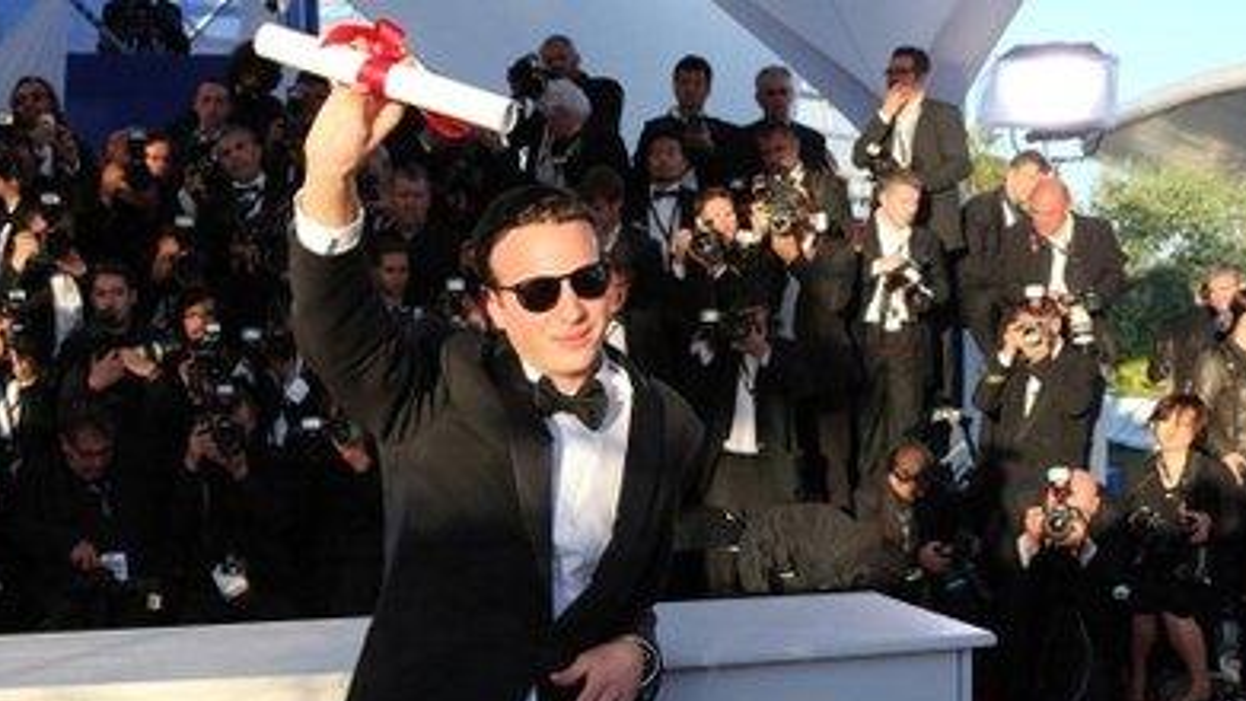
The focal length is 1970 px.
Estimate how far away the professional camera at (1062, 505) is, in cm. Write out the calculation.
Opposite edges: (1057, 466), (1063, 542)
Real size ≈ 25.1 cm
Apparent size = √((1063 − 1057)² + (542 − 466)²) = 76 px
Depth = focal length × real size ÷ apparent size = 1970 × 25.1 ÷ 76 = 650.6 cm
